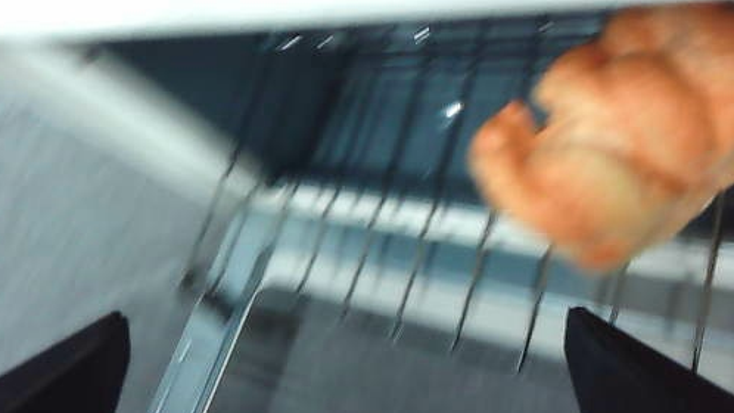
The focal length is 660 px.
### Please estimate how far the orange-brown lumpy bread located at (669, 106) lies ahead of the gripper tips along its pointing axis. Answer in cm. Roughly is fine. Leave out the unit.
5

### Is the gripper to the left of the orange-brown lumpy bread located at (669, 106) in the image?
yes

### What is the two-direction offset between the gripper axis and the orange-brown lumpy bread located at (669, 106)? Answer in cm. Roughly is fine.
8 to the right, 3 up

